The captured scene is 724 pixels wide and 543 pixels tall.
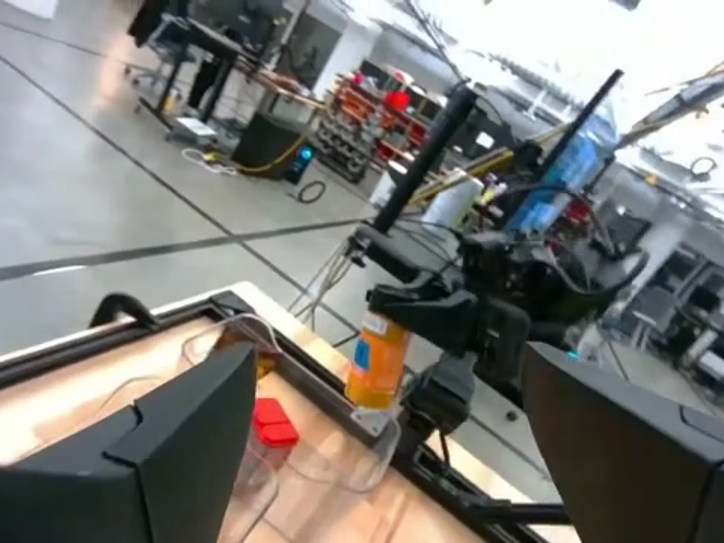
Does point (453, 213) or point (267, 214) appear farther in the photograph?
point (267, 214)

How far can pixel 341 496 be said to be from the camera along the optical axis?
604mm

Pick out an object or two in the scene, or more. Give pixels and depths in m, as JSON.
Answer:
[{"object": "jar", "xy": [376, 367], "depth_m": 0.461}]

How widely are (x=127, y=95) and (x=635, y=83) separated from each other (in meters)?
5.00

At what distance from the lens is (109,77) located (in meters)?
5.04

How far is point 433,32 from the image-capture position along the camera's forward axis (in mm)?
5183

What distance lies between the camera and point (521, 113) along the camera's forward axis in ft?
17.14

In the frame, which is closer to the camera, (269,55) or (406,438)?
(406,438)

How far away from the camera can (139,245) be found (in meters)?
2.68

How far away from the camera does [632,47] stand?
15.220 ft

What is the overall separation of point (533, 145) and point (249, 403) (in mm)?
1086

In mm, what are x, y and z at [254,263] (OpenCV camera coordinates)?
(-731, -55, 3271)

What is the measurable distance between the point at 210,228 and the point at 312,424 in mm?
2902

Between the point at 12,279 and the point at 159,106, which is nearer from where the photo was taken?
the point at 12,279

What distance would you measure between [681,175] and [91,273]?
17.041 feet

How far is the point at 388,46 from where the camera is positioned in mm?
5319

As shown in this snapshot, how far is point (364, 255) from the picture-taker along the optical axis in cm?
128.7

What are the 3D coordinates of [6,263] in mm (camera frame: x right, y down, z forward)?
(-1500, -35, 1993)
